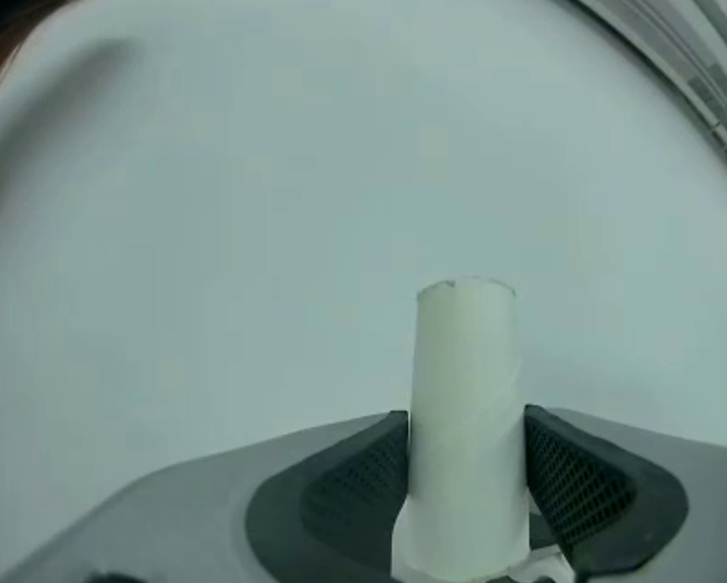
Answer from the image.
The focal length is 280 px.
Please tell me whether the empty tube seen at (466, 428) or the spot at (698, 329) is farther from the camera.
spot at (698, 329)
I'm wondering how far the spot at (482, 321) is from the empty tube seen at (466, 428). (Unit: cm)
4.1
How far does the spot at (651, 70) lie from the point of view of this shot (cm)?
53.8
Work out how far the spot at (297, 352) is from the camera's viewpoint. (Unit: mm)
219
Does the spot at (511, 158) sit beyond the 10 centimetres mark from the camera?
yes
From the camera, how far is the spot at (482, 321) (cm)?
10.0
